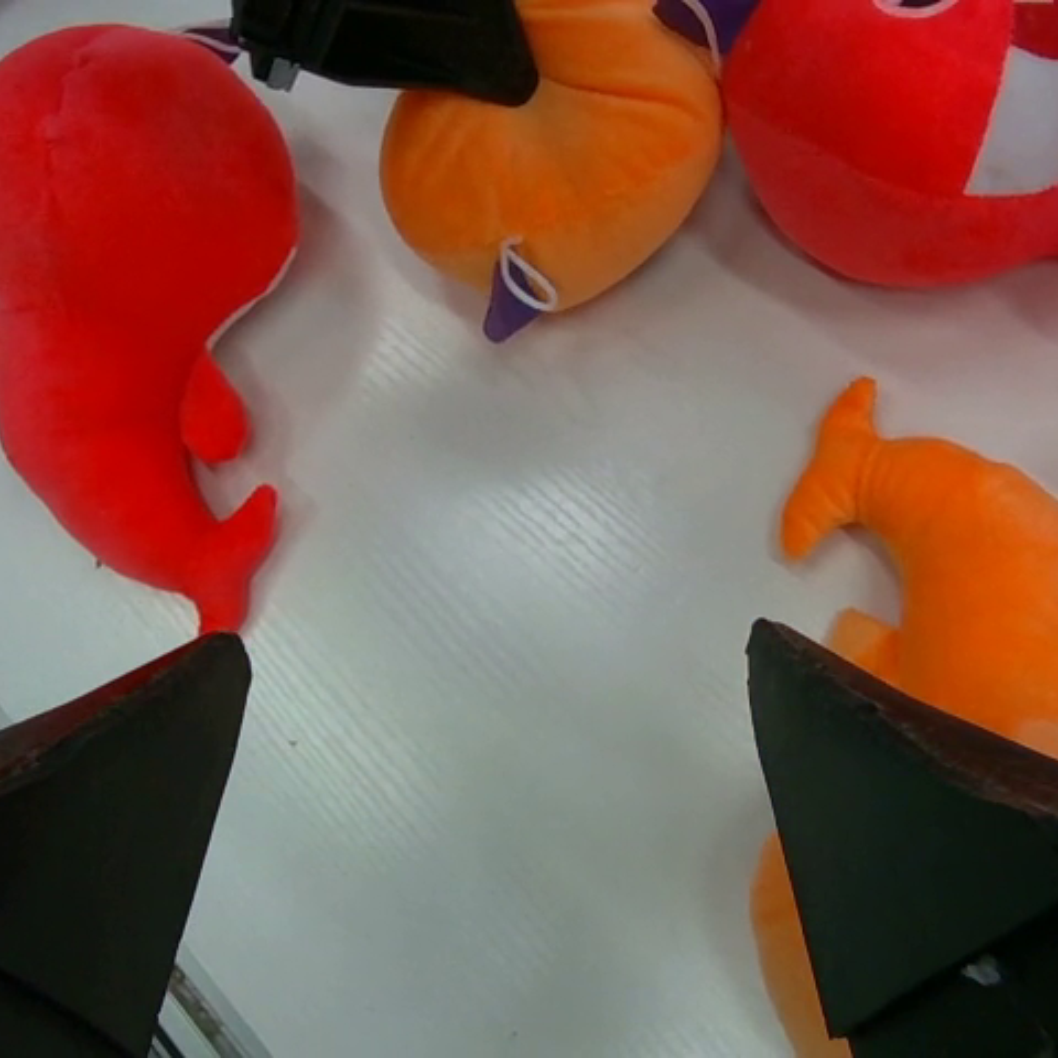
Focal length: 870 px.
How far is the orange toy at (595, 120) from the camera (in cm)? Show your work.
Real span ≈ 10.6 cm
Endpoints: (424, 257), (690, 46)
Apparent span = sqrt((690 - 424)^2 + (257 - 46)^2) = 340 px
Distance = focal length * real span / apparent span = 870 * 10.6 / 340 = 27.1 cm
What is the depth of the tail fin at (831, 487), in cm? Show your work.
Real span ≈ 6.5 cm
Endpoints: (802, 555), (876, 388)
Apparent span = sqrt((876 - 802)^2 + (555 - 388)^2) = 183 px
Distance = focal length * real span / apparent span = 870 * 6.5 / 183 = 30.9 cm
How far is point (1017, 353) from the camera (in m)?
0.30
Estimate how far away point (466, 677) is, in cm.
31.4
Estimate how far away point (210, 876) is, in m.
0.32
